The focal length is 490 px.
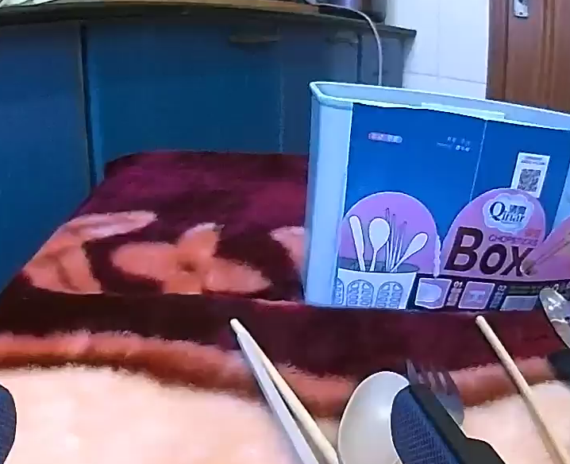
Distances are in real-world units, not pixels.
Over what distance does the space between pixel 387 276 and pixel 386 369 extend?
0.061m

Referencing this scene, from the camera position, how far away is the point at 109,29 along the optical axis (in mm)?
589

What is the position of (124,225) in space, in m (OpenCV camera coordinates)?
(-0.120, -0.005, 0.354)

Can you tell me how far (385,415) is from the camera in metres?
0.178

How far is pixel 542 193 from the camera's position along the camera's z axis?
0.234 metres

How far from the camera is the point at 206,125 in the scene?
2.637 feet

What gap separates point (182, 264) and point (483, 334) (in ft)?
0.626

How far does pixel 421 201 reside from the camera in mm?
237

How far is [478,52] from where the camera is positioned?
1424 mm

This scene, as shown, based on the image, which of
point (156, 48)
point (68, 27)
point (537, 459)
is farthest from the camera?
point (156, 48)

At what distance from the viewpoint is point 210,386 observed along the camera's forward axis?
19.7cm

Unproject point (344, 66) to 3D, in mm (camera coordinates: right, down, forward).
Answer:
(157, -414, 1183)

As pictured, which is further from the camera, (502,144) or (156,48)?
(156,48)

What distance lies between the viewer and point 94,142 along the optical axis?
61.8 centimetres

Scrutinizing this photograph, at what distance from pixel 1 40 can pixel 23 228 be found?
0.771 feet

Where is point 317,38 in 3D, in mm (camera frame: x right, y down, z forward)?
(85, -434, 1049)

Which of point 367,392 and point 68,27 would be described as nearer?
point 367,392

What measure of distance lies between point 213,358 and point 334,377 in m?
0.055

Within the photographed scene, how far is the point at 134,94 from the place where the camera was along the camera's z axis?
65.5 cm

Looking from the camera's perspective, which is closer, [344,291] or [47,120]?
[344,291]

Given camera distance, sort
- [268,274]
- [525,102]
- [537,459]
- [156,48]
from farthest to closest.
[525,102]
[156,48]
[268,274]
[537,459]

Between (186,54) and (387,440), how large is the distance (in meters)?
0.686

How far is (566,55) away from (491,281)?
1371 mm
